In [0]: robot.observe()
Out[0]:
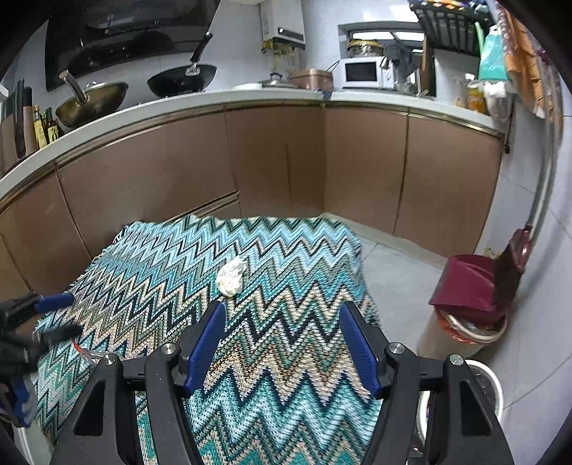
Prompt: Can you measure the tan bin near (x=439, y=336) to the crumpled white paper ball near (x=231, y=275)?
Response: about 59.2 cm

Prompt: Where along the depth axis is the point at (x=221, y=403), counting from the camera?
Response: about 18.3 cm

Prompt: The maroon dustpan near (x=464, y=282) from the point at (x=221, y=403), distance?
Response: about 67.7 cm

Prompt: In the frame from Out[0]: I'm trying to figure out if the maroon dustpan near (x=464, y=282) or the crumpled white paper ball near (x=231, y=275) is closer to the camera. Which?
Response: the crumpled white paper ball

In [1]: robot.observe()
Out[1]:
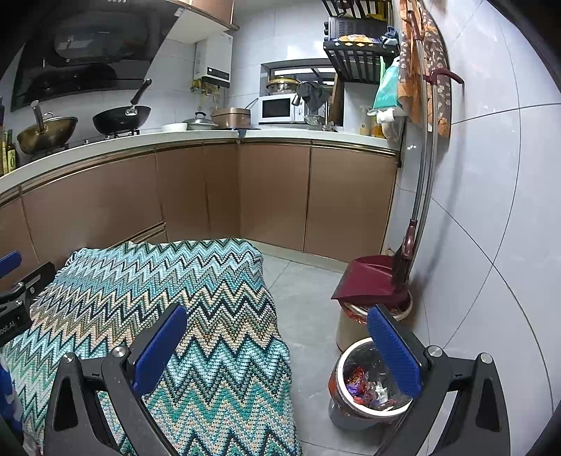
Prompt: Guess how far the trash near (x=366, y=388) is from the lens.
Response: about 47.0 cm

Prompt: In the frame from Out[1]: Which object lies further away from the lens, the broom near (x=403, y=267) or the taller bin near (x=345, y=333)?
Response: the taller bin

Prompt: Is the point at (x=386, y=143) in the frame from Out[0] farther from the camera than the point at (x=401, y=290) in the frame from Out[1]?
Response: yes

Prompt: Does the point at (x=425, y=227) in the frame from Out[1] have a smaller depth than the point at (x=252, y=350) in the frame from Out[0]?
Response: no

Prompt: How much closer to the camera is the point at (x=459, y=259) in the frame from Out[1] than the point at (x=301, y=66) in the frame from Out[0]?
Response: 95.0 cm

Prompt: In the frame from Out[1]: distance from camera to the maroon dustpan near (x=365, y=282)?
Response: about 70.5 cm

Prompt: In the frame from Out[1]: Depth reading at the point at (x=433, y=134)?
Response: about 42.1 cm

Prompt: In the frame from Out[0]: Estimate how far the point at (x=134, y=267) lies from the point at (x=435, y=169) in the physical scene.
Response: about 111.0 cm

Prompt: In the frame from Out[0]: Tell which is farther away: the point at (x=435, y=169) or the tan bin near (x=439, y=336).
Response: the point at (x=435, y=169)

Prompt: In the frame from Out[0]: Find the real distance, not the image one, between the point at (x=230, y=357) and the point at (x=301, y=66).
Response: about 200.2 cm

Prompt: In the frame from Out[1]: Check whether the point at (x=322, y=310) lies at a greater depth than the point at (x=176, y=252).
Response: yes

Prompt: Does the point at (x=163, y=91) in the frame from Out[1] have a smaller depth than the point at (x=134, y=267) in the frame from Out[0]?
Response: no

